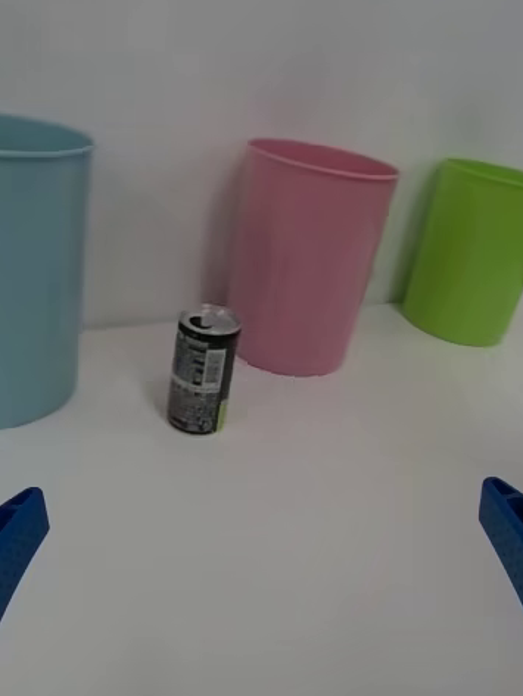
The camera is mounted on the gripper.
Prompt: Would the can at (202,371) be more than 15 inches from the camera in this shot?
Response: yes

Prompt: 52 inches — is point (265,146) closer than that to the camera?
Response: yes

Prompt: What's the distance from my viewpoint to point (366,487)?
Response: That's 18.4 inches.

Prompt: Could you estimate how far point (311,436) is from the camera?
Response: Close to 20.7 inches.

Prompt: Give me the range from the camera to point (481,55).
Response: I'd estimate 27.7 inches.

Prompt: Need the closer of point (364,66) and point (264,548) to the camera.
Response: That would be point (264,548).

Prompt: How long would a straight line from the can at (202,371) to point (265,146) be?
Response: 11.1 inches

